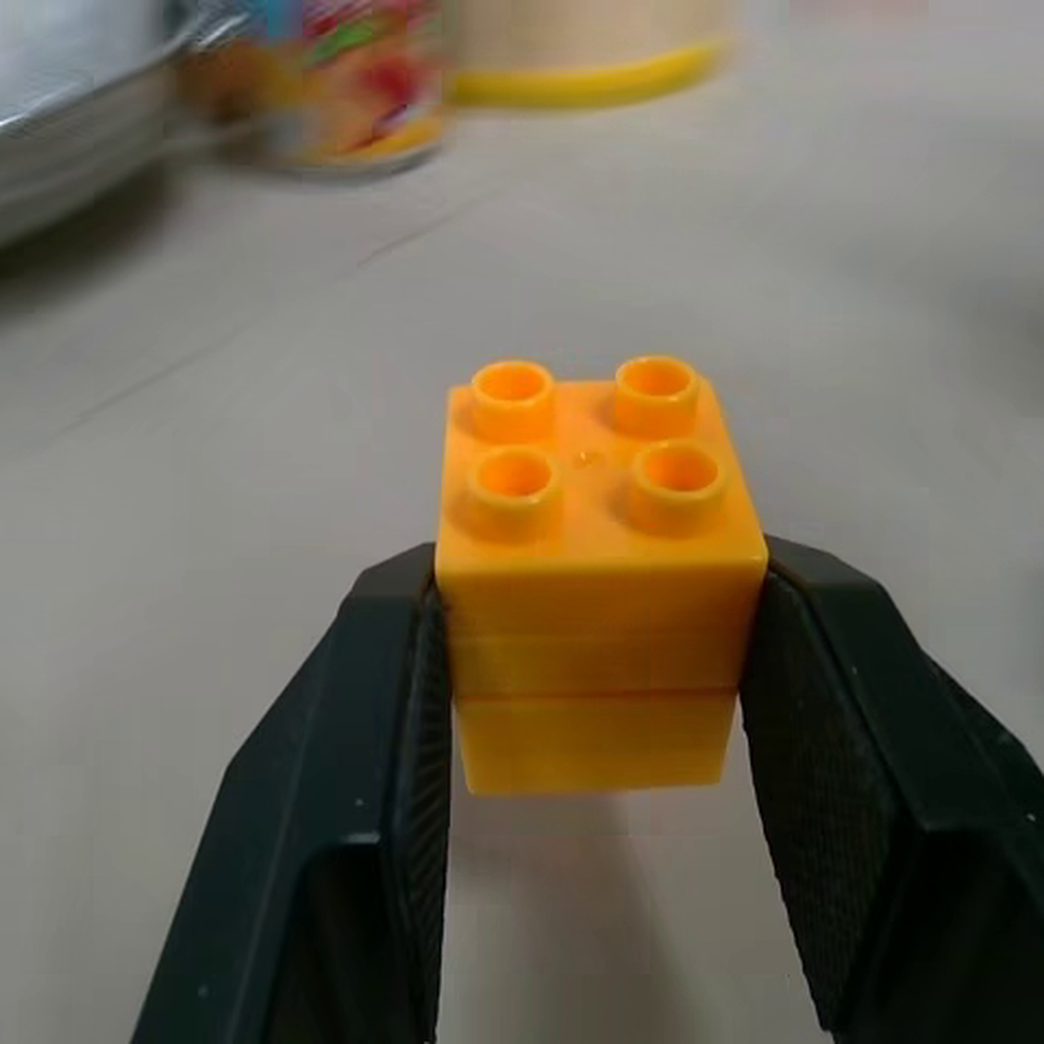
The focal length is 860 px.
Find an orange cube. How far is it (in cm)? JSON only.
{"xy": [599, 570], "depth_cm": 8.2}
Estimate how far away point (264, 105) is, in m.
0.292
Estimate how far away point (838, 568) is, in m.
0.081
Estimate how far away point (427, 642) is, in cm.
7.6
